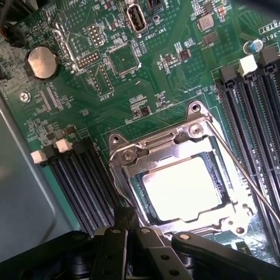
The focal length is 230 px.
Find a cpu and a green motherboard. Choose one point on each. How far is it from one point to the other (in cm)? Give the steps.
Cpu: pixel (184, 189), depth ≈ 15.4 cm
Green motherboard: pixel (97, 87), depth ≈ 15.3 cm
Difference in the image plane ≈ 8.9 cm
Depth difference = 15.4 - 15.3 = 0.1 cm
Distance = sqrt(difference in the image plane^2 + depth difference^2) = sqrt(8.9^2 + 0.1^2) = 8.9 cm
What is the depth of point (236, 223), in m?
0.16
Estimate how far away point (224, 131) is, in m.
0.15
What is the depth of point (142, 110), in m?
0.15
